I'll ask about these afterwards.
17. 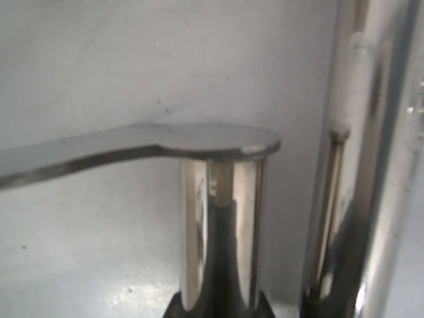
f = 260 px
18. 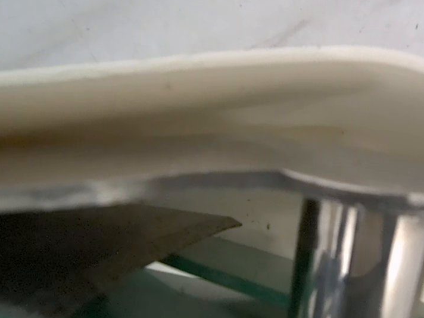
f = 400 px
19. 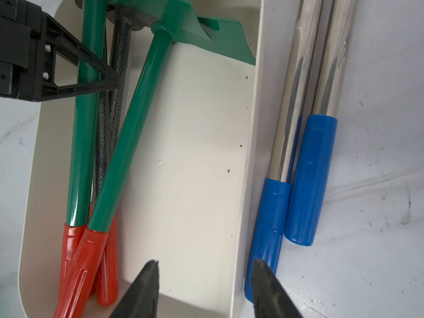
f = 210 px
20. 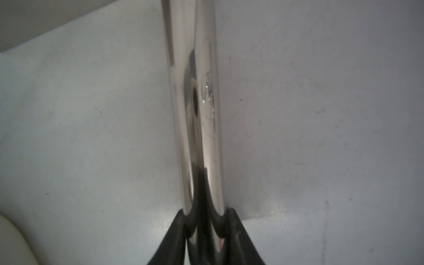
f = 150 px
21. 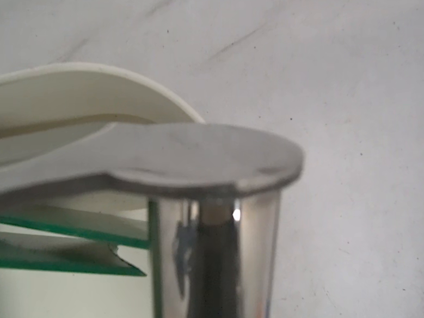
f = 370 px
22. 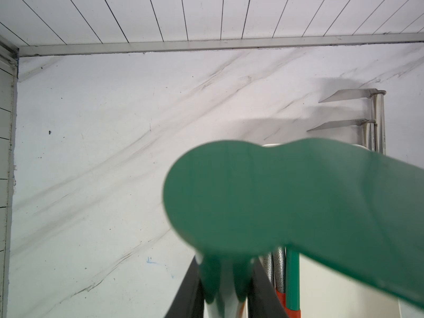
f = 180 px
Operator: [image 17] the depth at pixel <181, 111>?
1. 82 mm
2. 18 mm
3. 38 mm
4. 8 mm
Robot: 1
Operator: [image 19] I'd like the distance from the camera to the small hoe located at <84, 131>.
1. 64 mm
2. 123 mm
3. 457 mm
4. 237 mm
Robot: 4
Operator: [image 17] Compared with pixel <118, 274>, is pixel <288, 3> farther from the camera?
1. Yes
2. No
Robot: 2
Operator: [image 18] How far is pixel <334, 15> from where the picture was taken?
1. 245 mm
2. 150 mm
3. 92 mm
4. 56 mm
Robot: 2
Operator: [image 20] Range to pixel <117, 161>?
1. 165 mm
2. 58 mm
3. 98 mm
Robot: 3
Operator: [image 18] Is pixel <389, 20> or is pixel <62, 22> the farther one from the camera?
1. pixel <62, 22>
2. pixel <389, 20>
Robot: 1
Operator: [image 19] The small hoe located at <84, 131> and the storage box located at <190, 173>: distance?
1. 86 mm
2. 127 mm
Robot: 2
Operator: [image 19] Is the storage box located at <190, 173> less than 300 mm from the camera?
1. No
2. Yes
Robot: 2
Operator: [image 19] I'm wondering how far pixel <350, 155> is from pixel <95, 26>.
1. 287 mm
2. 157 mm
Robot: 1
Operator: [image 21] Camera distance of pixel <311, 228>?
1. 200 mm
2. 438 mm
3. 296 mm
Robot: 1
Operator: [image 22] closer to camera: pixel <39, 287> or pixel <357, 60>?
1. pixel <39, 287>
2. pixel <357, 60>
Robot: 1
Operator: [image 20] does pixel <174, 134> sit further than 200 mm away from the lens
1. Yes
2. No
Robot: 2
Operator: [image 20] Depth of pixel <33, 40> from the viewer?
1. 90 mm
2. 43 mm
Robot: 1
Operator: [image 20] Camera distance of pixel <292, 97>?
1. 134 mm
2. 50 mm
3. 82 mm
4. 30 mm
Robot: 3
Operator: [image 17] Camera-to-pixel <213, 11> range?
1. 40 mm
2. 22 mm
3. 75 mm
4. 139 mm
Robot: 3
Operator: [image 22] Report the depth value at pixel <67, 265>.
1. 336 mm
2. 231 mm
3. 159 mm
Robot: 1
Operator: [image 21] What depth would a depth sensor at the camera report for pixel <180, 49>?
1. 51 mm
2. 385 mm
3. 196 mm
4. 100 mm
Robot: 3
